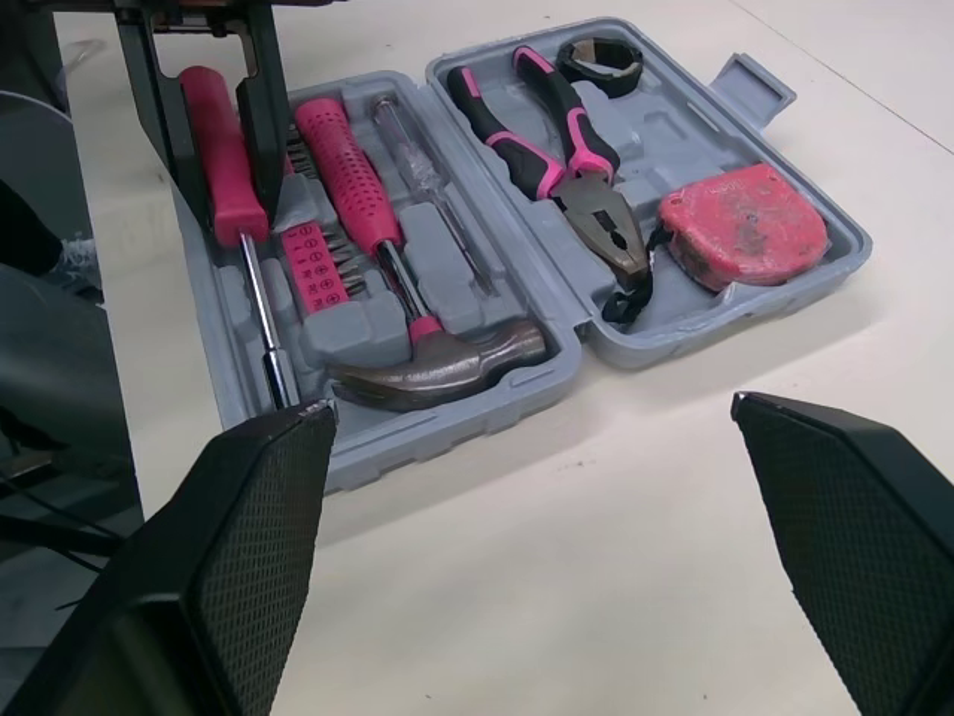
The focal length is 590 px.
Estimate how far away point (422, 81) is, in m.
0.327
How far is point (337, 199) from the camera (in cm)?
25.3
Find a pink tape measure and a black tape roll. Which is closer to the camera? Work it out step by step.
Pink tape measure: at (746, 224), depth ≈ 23.4 cm
Black tape roll: at (599, 61), depth ≈ 32.7 cm
Compare the depths: 23.4 < 32.7
Answer: pink tape measure
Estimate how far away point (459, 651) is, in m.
0.166
